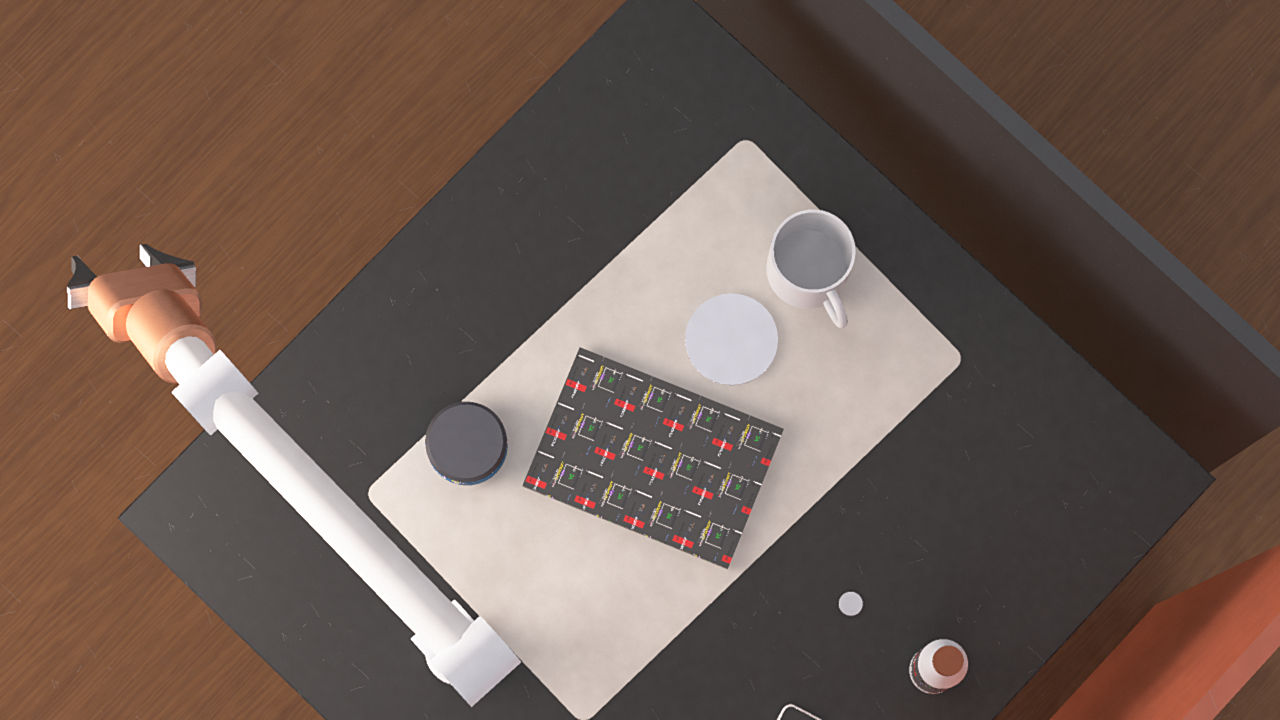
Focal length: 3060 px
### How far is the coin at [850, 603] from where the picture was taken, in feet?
roughly 10.5 feet

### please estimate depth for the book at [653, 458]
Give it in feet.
roughly 10.5 feet

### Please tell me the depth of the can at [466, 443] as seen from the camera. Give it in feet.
roughly 10.4 feet

